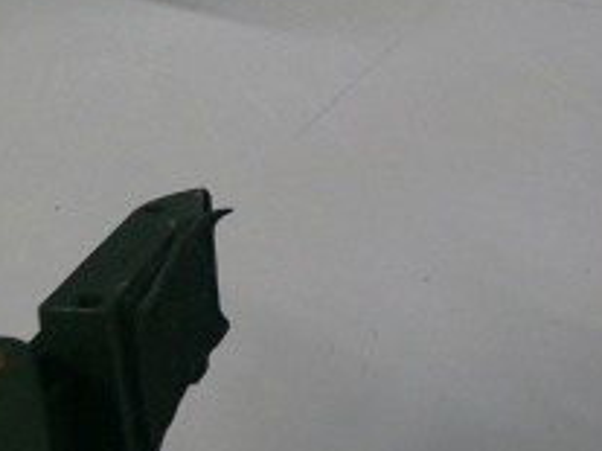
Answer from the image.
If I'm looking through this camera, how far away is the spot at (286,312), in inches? 7
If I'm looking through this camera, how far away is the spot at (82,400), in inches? 3
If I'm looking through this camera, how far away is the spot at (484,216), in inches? 8
